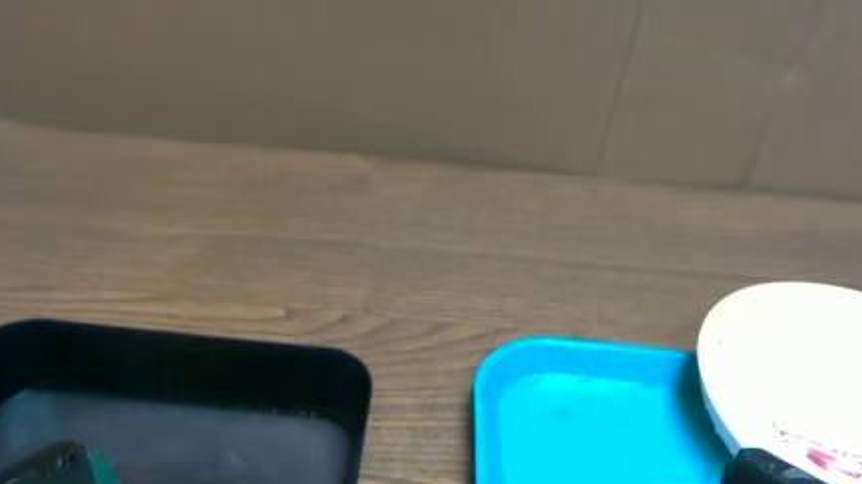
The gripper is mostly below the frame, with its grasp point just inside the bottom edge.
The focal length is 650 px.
The straight-line distance between the gripper tips and the white plate at x=851, y=385 is 371 millimetres.
Only counting the approach direction, the black tray at x=221, y=419 is forward of the fingertip plane by 177 millimetres.
To reach the black tray at x=221, y=419, the hand has to go left.
